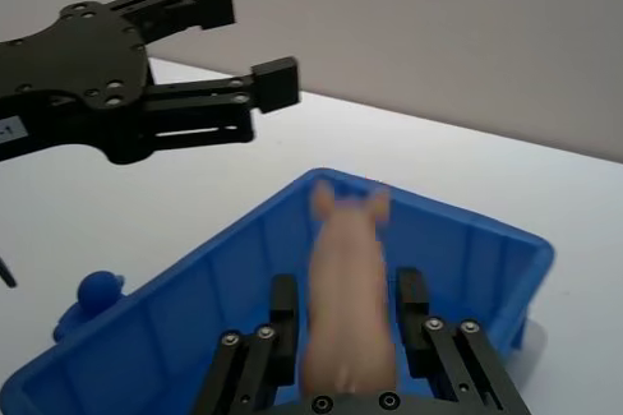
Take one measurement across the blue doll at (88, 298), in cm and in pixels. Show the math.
Actual size ≈ 4.6 cm
Edges: (61, 317), (121, 276)
Apparent size = √((121 − 61)² + (317 − 276)²) = 73 px
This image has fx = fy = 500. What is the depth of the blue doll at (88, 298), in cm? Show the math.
Distance from the camera = focal length × actual size ÷ apparent size = 500 × 4.6 ÷ 73 = 31.5 cm
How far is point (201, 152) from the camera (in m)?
0.566
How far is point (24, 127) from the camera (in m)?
0.177
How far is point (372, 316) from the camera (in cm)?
14.1
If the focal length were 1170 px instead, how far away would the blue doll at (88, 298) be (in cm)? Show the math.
Distance from the camera = focal length × actual size ÷ apparent size = 1170 × 4.6 ÷ 73 = 73.7 cm
